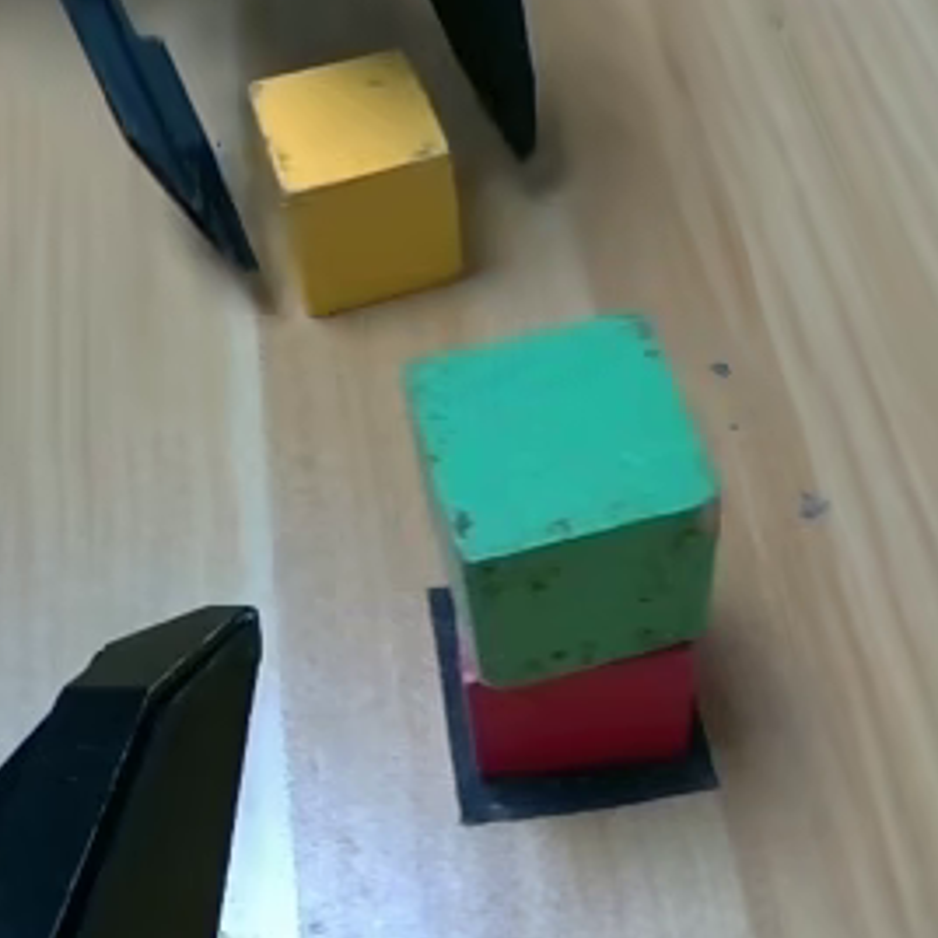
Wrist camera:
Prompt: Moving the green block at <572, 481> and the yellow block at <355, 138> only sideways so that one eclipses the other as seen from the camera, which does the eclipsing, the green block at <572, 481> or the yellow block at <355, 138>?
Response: The green block

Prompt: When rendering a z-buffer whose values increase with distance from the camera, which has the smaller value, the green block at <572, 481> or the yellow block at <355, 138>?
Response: The green block

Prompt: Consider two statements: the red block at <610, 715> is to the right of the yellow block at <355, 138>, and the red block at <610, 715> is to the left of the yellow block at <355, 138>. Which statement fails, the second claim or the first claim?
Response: The second claim

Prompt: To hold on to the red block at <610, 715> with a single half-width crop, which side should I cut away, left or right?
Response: Left

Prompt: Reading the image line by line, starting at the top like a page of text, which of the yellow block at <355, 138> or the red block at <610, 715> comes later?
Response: The red block

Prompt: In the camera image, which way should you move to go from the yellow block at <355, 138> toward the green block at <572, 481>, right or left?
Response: Right

